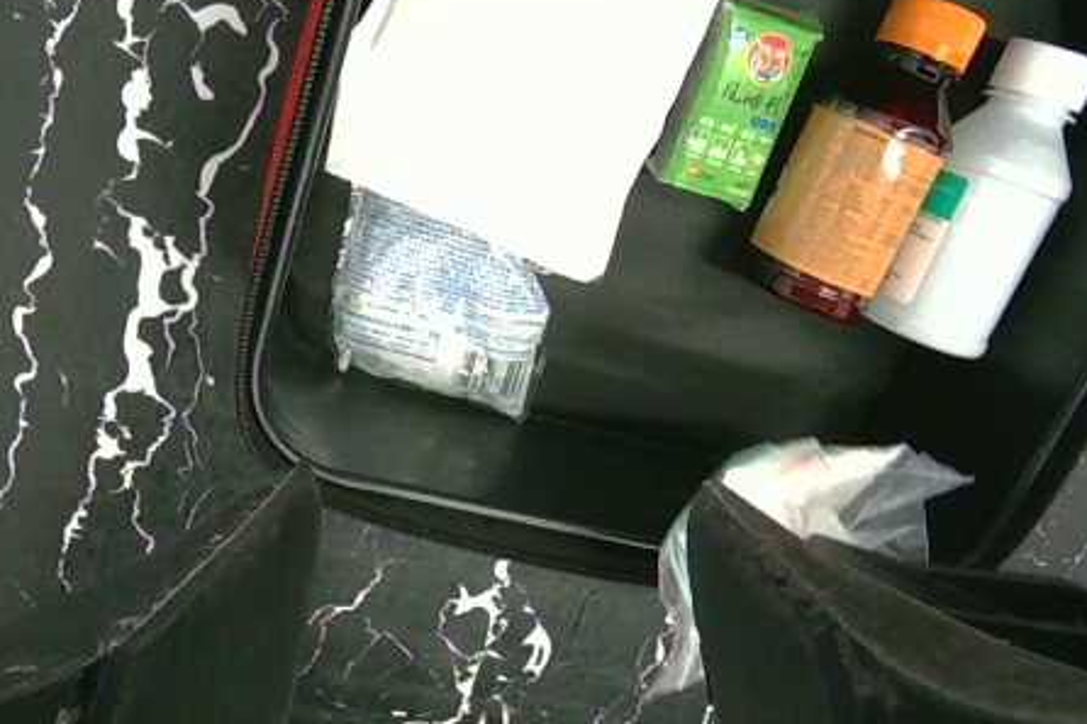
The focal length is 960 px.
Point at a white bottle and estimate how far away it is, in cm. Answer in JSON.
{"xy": [990, 196], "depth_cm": 29.9}
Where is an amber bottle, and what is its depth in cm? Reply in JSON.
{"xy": [863, 176], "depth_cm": 28.8}
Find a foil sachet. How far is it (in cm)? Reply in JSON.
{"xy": [442, 293], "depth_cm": 30.8}
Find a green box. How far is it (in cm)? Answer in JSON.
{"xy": [742, 98], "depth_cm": 29.1}
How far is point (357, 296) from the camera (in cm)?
30.7
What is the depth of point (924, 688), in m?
0.06
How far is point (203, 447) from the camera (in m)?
0.34
